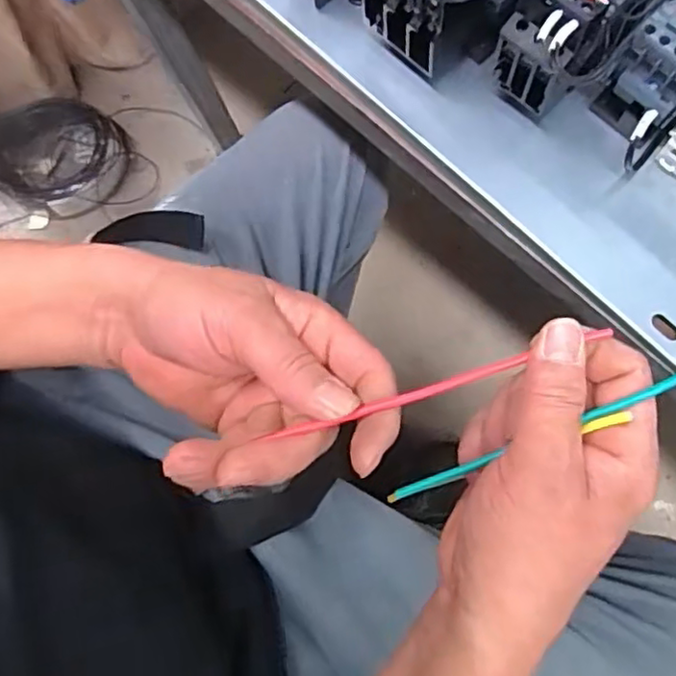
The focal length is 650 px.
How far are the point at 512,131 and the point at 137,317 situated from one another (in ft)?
0.88

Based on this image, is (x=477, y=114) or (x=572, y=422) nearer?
(x=572, y=422)

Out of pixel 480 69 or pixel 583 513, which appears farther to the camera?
pixel 480 69

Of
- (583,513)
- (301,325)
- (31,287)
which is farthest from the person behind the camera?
(31,287)

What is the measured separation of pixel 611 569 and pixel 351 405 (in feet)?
1.17

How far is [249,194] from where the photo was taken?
586 millimetres

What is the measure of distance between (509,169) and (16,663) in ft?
1.17

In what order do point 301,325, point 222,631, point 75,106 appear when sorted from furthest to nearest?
point 75,106
point 222,631
point 301,325

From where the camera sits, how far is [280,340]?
29.8 cm

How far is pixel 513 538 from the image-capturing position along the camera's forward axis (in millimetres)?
254

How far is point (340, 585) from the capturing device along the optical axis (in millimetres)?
456

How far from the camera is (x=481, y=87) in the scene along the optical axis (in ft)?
1.39

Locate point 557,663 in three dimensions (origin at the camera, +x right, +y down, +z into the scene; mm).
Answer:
(161, 229, 489)

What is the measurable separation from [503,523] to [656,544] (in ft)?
1.27

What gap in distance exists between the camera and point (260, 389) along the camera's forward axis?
33.6 centimetres

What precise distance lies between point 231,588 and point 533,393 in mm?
245

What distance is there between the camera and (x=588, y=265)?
15.57 inches

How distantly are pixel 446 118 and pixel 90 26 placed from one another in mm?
886

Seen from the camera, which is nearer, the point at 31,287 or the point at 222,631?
the point at 31,287

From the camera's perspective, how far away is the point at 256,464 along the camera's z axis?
0.28m

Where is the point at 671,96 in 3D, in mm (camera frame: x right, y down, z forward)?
(200, -144, 351)

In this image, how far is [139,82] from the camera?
1166 millimetres

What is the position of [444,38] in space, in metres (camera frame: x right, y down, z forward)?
(0.077, -0.216, 0.438)
